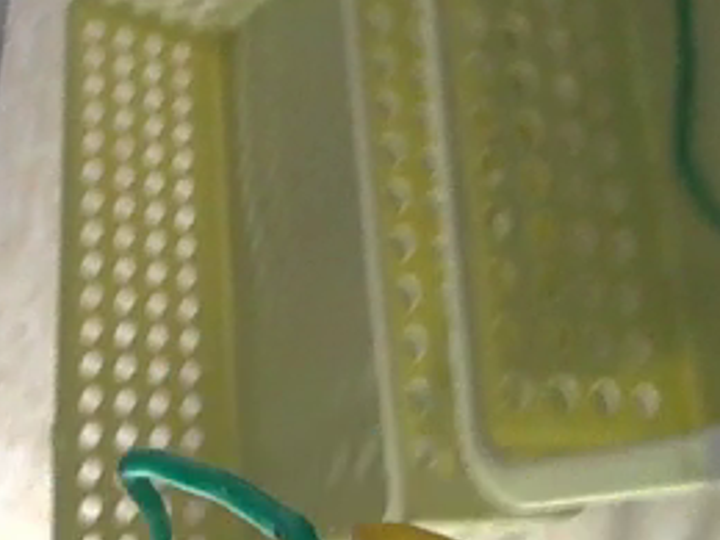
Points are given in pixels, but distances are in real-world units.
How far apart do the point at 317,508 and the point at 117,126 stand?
19.8cm

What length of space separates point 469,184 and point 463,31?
4.6 cm

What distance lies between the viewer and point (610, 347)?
298 mm

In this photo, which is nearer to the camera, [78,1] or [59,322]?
[59,322]

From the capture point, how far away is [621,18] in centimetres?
34.5

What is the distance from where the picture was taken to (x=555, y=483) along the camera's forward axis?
9.53 inches

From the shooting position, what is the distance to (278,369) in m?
0.471

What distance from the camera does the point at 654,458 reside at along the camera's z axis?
0.223 meters

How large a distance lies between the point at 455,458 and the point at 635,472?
8.0 centimetres

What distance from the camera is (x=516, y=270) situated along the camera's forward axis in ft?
0.936

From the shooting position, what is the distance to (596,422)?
0.287 meters

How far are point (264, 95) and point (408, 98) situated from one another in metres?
0.196

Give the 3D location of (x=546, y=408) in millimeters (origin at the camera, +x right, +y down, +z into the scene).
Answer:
(46, 34, 277)

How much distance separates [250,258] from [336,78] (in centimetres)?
9.3

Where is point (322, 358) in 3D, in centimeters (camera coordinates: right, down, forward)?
(-1.6, 3.5, 44.7)

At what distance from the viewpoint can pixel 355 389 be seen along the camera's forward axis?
16.86 inches

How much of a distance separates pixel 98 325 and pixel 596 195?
240mm

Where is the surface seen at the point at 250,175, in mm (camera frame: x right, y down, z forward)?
(-52, -45, 510)

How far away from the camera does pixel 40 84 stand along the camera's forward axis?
749 millimetres
